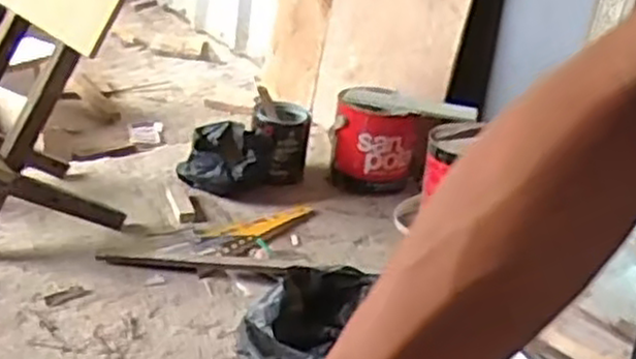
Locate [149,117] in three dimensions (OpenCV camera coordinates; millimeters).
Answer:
(-381, -137, 1777)

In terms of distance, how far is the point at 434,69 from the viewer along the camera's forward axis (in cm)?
151.8

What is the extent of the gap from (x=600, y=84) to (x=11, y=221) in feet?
3.380

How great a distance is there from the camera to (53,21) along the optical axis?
3.463ft

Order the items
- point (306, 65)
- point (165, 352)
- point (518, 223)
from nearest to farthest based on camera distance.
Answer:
1. point (518, 223)
2. point (165, 352)
3. point (306, 65)

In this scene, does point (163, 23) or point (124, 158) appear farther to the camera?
point (163, 23)

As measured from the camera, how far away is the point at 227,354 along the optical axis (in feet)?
3.196

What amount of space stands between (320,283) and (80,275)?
350mm

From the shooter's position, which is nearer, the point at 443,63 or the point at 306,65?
the point at 443,63

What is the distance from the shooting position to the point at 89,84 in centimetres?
181.7

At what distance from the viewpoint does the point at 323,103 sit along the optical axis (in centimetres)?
172.2

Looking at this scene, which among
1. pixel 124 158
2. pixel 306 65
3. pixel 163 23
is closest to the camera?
pixel 124 158

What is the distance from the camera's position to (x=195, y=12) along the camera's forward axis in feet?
8.589

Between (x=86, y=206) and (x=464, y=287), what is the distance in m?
0.921

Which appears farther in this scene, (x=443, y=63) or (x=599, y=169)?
(x=443, y=63)

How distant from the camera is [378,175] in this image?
143.2 centimetres

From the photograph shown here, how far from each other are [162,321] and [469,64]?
0.816m

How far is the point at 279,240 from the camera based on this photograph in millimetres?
1238

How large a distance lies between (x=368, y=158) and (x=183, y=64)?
902 mm

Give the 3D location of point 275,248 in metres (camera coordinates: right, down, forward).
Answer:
(-0.067, 0.107, 1.209)

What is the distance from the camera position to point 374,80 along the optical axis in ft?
5.266

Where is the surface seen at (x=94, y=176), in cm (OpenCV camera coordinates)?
(-38.5, -0.4, 134.4)

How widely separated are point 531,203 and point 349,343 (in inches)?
3.60
